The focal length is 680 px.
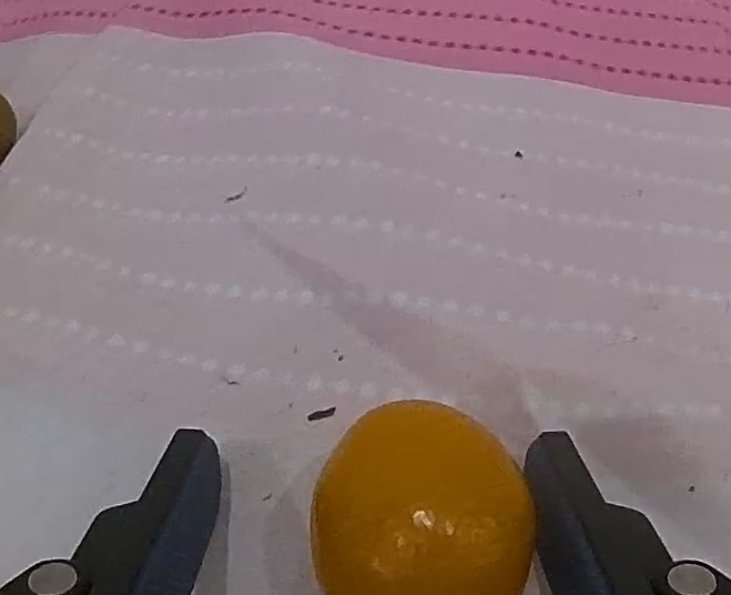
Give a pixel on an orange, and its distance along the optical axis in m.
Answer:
(422, 524), 0.097 m

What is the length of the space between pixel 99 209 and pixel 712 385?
0.154 m

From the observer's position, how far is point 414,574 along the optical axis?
9.6 cm

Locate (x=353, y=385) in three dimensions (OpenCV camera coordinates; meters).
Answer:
(-0.002, 0.018, 0.138)

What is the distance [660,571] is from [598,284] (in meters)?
0.084

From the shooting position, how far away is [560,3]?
0.231 meters

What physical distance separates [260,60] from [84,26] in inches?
3.13

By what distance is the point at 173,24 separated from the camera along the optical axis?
223 millimetres

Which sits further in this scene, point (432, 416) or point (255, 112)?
point (255, 112)

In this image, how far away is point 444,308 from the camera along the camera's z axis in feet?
0.490

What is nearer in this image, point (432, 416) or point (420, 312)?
point (432, 416)

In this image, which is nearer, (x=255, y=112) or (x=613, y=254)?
(x=613, y=254)

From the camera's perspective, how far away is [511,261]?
0.157m

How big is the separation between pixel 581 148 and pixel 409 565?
0.427 ft

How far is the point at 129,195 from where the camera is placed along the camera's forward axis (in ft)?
0.559

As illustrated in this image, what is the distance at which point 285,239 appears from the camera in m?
0.162

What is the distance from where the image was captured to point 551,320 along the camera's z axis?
0.147 metres

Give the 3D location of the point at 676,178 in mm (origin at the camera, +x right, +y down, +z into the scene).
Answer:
(86, -32, 175)
